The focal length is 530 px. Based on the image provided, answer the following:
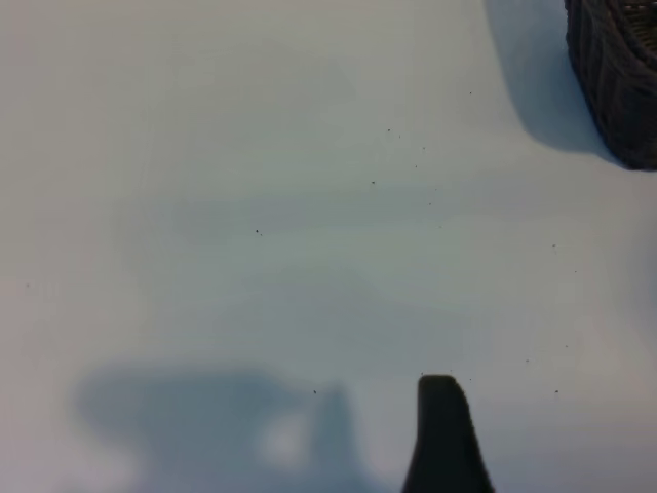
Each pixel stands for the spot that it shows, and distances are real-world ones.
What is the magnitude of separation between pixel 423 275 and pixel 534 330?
7.5 cm

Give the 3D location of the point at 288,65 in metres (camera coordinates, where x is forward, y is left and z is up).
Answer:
(0.446, 0.039, 0.141)

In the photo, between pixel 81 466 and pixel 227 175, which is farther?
pixel 227 175

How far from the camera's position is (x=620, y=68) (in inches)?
13.14

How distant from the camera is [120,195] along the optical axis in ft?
1.256

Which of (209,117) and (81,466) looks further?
(209,117)

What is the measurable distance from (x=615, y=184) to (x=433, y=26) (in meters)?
0.205

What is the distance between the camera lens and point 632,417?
30.6 cm

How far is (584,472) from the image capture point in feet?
0.958

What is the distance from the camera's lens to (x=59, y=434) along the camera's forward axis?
0.994ft

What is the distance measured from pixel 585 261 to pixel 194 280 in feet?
0.850

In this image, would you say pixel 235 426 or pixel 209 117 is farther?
pixel 209 117

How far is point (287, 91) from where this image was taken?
16.96 inches

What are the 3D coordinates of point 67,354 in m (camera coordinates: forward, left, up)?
(0.326, 0.163, -0.074)

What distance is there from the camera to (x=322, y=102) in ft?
1.396

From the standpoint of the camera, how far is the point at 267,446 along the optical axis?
0.299 metres

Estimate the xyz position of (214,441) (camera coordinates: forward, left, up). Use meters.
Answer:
(0.301, 0.068, -0.117)

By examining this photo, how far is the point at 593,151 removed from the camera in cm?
39.8

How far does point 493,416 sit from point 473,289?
79 millimetres

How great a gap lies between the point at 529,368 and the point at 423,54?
27.0 centimetres

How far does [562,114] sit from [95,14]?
0.408 meters
